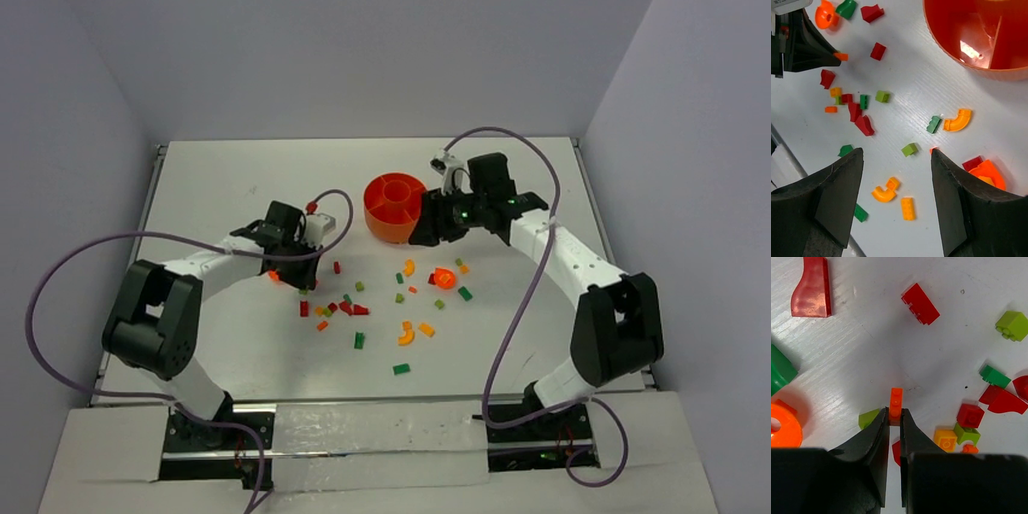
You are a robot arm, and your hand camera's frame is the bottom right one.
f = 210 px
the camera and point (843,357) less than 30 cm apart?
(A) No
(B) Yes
B
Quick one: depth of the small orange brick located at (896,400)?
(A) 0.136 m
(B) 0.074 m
A
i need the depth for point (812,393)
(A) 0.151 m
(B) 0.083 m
A
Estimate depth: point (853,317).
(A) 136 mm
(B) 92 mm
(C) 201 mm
A
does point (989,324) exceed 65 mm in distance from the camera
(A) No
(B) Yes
B
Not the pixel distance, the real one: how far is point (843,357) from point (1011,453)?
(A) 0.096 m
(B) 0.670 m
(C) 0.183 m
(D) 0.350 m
C
